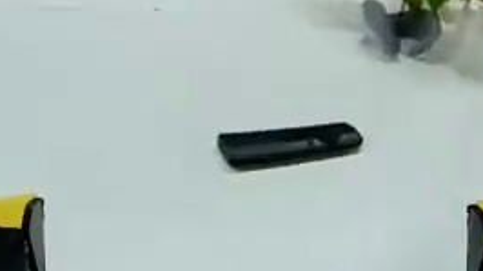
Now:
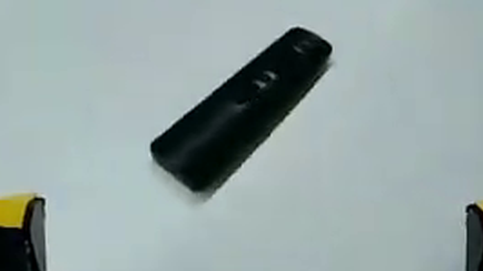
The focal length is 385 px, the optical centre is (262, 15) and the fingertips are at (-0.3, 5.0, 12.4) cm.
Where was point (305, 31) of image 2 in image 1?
[350, 128]
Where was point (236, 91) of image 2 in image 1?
[284, 134]
